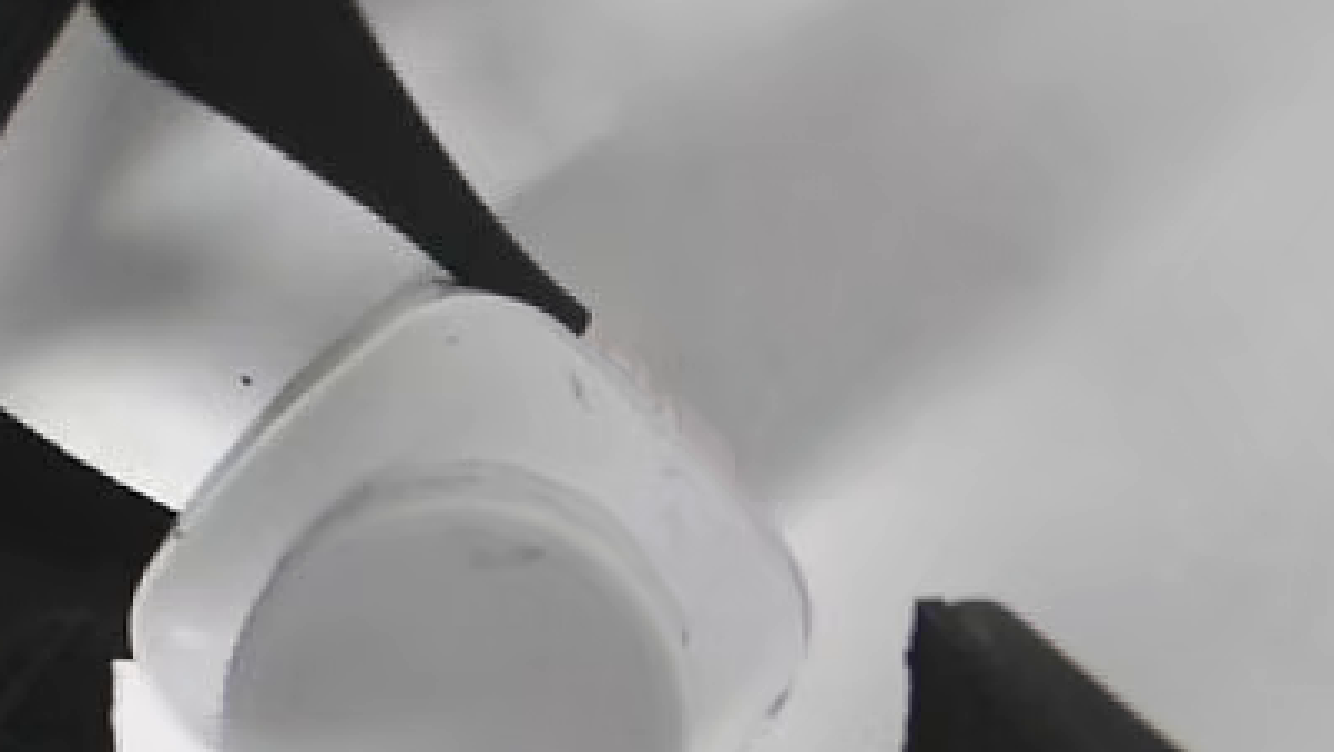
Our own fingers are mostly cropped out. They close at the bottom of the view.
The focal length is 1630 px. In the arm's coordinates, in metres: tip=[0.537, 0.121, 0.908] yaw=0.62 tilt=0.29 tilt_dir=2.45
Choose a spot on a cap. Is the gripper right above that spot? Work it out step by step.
Cap: at (447, 710)
Going straight down, the gripper lands at: (524, 664)
Offset right in the picture: about -0.007 m
Offset up in the picture: about -0.004 m
Picture right, in the arm's axes = (cos(yaw), sin(yaw)) = (cos(0.62), sin(0.62)) = (0.814, 0.581)
Picture up, in the arm's axes = (-sin(yaw), cos(yaw)) = (-0.581, 0.814)
Move = offset right * picture right + offset up * picture up = -0.007 * (0.814, 0.581) + (-0.004) * (-0.581, 0.814) = (-0.003, -0.007) m
New position = tip + move = (0.537, 0.121) + (-0.003, -0.007) = (0.534, 0.114) m
Length of the move = sqrt((-0.003)^2 + (-0.007)^2) = 0.008 m
Lined up (within 0.02 m)? 0.008 < 0.02, so yes
